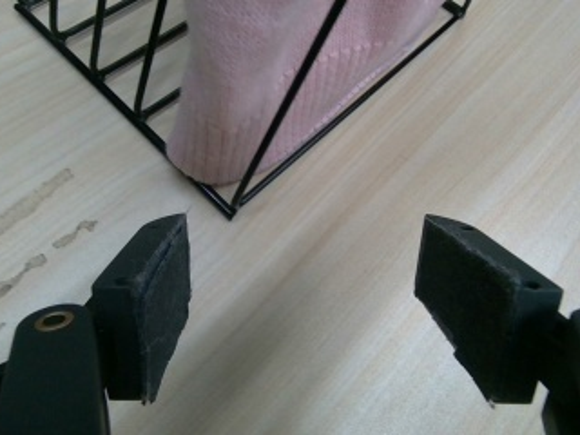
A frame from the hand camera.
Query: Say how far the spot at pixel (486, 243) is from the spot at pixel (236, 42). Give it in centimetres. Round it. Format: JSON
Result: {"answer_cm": 8}
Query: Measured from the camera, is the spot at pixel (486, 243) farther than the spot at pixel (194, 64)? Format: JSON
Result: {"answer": false}
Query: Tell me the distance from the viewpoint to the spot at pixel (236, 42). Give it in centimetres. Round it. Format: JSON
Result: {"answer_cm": 11}
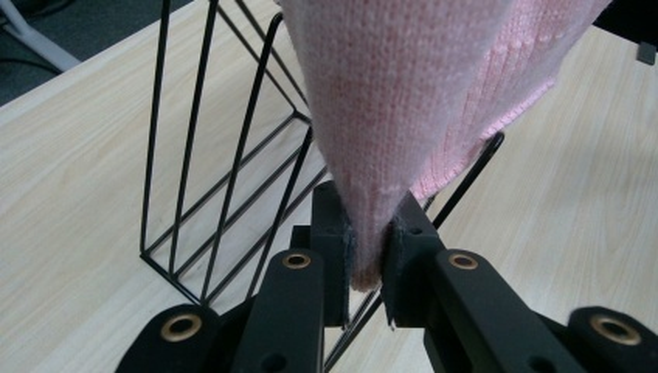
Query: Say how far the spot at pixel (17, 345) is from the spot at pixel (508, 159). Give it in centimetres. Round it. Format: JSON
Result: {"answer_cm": 43}
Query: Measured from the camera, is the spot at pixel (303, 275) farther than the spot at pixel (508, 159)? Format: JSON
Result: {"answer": false}
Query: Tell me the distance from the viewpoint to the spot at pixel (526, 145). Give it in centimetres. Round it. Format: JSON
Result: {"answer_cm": 36}
